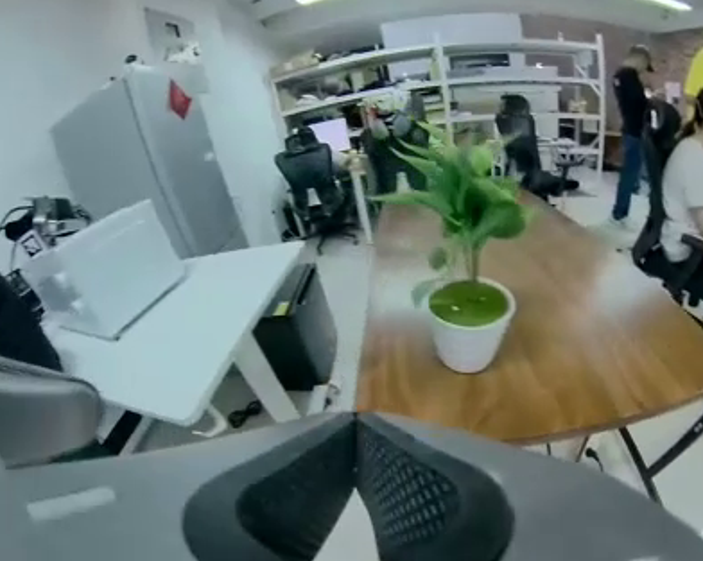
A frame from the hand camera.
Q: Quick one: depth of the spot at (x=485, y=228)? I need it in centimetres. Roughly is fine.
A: Somewhere near 23 cm.
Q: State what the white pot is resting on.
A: The white pot is resting on a brown wooden table.
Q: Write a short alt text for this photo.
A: A wide-angle view from a gripper of a cluttered office workspace with a green potted plant on a wooden table, desks, chairs, shelves and people in the background.
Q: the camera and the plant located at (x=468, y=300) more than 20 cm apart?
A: Yes.
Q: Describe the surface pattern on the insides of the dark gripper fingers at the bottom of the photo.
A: The dark gripper fingers have a mesh-like grid of small holes or dimples.
